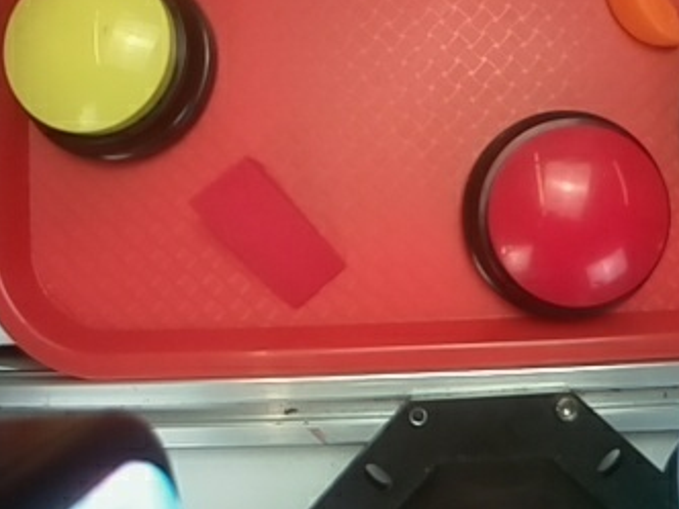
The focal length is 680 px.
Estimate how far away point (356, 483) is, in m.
0.262
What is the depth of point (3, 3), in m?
0.282
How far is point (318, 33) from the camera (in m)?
0.295
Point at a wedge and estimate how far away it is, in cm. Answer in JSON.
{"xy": [268, 227], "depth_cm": 27.8}
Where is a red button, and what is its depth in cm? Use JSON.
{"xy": [569, 211], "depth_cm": 26.3}
